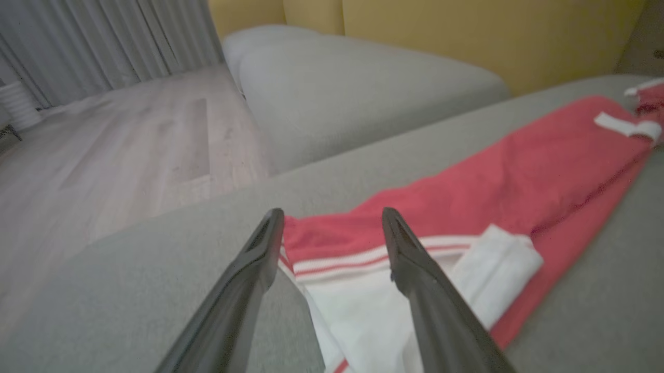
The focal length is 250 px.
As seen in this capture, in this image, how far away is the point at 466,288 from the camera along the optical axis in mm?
145

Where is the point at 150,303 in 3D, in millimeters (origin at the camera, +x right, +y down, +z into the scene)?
(-149, 87, 203)

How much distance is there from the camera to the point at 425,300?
0.069 m

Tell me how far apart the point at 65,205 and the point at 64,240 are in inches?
11.10

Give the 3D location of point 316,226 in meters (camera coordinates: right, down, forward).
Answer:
(-0.011, 0.022, 0.192)

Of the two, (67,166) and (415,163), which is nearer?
(415,163)

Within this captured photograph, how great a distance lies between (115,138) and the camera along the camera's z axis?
153.0 centimetres

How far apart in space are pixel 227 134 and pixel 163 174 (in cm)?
38.1

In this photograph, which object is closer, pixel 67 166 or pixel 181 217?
pixel 181 217

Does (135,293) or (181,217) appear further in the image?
(181,217)

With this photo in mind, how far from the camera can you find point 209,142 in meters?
1.299

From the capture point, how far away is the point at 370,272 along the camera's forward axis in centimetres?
16.5

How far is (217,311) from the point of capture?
0.204ft

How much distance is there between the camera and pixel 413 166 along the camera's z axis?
0.290m

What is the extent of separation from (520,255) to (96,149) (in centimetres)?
200.3

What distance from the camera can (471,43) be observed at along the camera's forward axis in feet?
2.289

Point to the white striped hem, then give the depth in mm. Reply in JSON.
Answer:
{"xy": [352, 262], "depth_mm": 171}

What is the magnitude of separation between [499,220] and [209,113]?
5.927 ft

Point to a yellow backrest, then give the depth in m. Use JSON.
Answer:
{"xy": [467, 30], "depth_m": 0.695}
